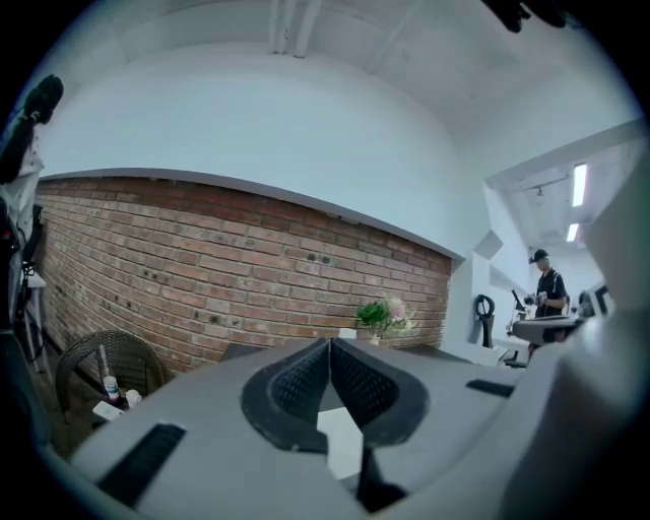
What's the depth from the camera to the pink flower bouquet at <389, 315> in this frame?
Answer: Roughly 596 mm.
